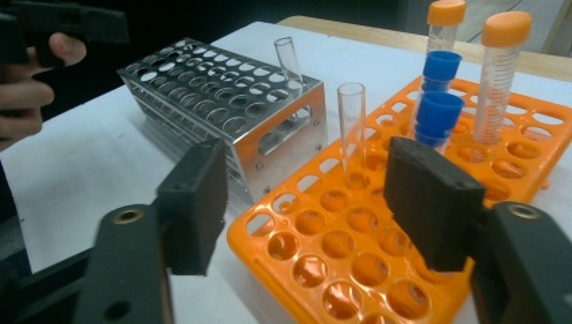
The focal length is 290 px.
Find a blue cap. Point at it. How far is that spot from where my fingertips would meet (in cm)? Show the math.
Where the fingertips would meet: pixel (308, 178), depth ≈ 11.2 cm
Blue cap: pixel (441, 104), depth ≈ 11.3 cm
Ahead = object depth − fingertip depth = 11.3 − 11.2 = 0.1 cm
Right of the fingertips ≈ 5.2 cm
Down from the fingertips ≈ -2.9 cm
Distance = √(ahead² + right² + down²) = √(0.1² + 5.2² + (-2.9)²) = 6.0 cm
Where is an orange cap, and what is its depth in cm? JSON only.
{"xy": [507, 24], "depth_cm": 15.0}
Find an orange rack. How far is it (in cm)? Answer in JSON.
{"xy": [319, 240], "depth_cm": 17.0}
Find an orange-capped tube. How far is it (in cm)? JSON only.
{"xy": [445, 16], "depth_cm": 18.1}
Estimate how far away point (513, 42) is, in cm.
15.3
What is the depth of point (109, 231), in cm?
6.4
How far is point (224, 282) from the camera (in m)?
0.214
